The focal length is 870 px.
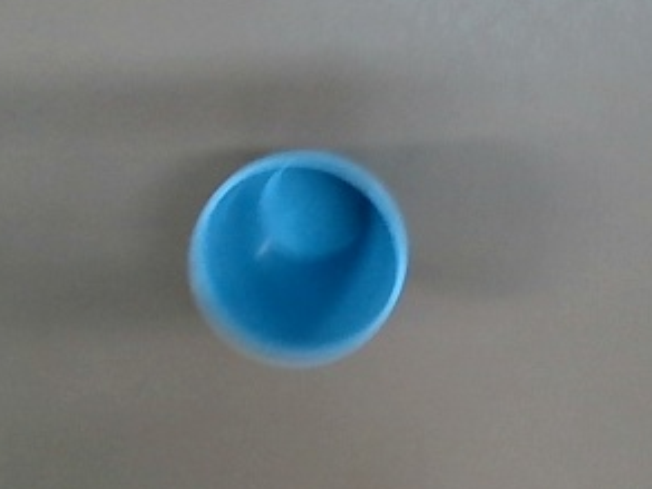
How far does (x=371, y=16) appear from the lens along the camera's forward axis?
1.339 ft

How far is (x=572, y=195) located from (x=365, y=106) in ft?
0.371

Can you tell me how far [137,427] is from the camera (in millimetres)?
468

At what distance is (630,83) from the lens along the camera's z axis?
0.409 m

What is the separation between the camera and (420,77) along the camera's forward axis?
0.414 m

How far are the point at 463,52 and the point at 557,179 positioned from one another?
7.9 centimetres

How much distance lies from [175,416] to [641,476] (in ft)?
0.828

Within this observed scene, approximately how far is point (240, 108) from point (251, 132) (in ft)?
0.043

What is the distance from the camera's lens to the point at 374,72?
1.362 ft

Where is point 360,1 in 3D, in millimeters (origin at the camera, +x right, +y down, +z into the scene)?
(17, -116, 407)

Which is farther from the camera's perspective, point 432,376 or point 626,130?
point 432,376

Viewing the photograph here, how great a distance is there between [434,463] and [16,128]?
27.4cm

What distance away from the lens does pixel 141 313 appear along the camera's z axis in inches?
17.79

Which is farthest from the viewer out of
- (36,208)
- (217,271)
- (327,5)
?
(36,208)

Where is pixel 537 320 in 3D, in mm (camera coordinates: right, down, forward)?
(109, 39, 442)

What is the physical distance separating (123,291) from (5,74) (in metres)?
0.120

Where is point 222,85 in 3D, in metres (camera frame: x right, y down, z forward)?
(-0.050, -0.077, 0.420)

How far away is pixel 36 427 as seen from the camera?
470 millimetres

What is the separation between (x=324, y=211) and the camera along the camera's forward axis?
42.6cm

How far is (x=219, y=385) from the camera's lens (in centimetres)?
46.0

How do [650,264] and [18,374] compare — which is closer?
[650,264]

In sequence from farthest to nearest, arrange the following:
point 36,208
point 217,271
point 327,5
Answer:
point 36,208
point 327,5
point 217,271

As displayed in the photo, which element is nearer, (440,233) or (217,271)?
(217,271)
